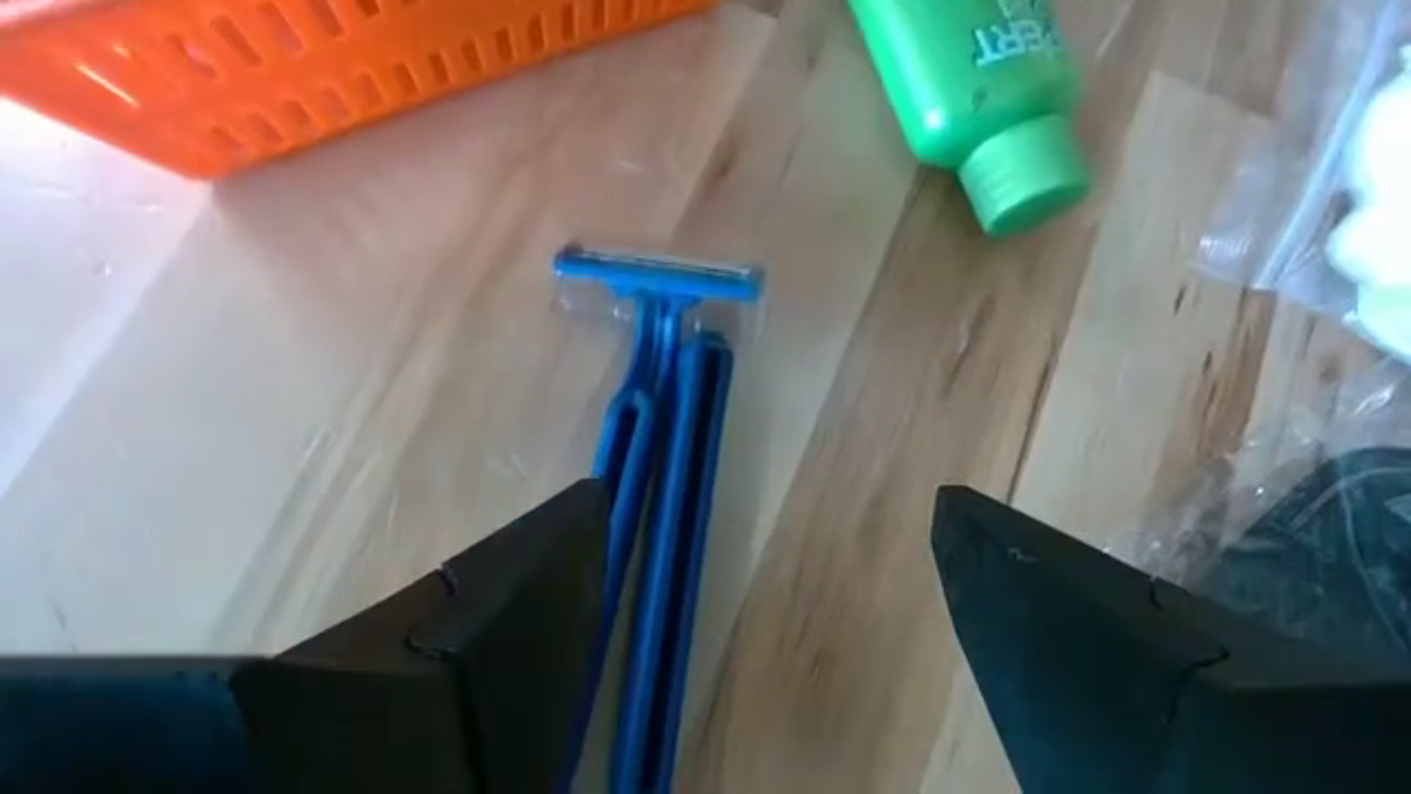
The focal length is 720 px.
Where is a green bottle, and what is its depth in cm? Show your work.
Location: (979, 89)
Edges: (901, 128), (1069, 64)
Size in pixels = √((1069 - 901)² + (128 - 64)²) = 180 px
True size ≈ 3.5 cm
Distance = focal length · true size / size in pixels = 720 · 3.5 / 180 = 14.0 cm
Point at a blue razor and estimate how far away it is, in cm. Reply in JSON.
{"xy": [658, 431], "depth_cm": 13.6}
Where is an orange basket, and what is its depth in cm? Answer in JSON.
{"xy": [331, 80], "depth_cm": 13.2}
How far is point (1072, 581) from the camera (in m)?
0.074
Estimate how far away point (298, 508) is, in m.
0.133
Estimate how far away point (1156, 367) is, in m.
0.154
